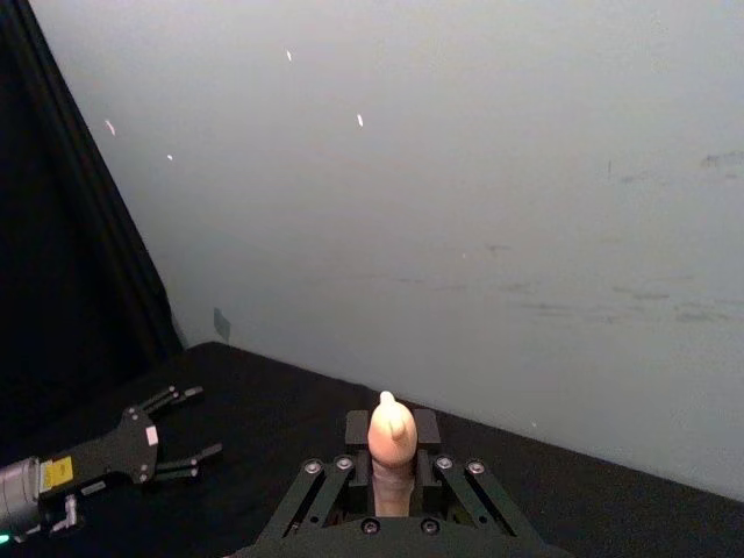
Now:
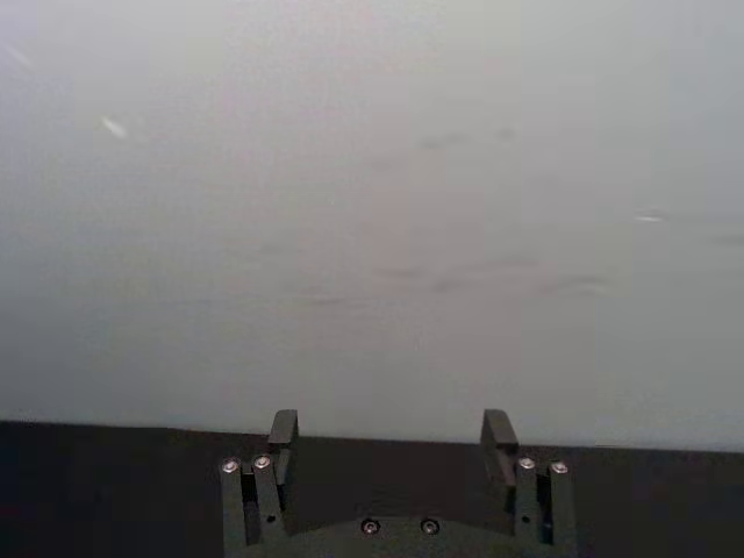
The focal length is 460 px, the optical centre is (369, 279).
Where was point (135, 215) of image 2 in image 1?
[367, 200]
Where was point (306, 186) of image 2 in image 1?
[545, 191]
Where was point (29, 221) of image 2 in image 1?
[279, 195]
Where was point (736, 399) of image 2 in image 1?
out of view
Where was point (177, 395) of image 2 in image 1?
[380, 362]
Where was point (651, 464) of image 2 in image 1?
out of view
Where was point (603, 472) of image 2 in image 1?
out of view
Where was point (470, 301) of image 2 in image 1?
[726, 339]
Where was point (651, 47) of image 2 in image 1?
out of view
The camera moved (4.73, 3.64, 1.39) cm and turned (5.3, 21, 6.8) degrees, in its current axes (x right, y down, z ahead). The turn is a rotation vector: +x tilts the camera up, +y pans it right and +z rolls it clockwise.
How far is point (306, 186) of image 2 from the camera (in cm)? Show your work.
Match in image 1: (545, 191)
Lens distortion: small
Corrected for the turn = (545, 191) rotated by (-5.3, -21, -6.8) degrees = (360, 230)
Disparity in x = 360 - 306 = 54 px
Pixels from centre = 360 - 369 = -9 px
Depth = (focal length * move right - pixels from centre * move ahead) / disparity = (460 * 4.73 - (-9) * 1.39) / 54 = (2175.8 - (-12.51)) / 54 = 2188.31 / 54 = 40.5 cm
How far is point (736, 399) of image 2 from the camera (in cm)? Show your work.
Match in image 1: out of view, so can't triangulate
Depth by eye ~ 35.8 cm
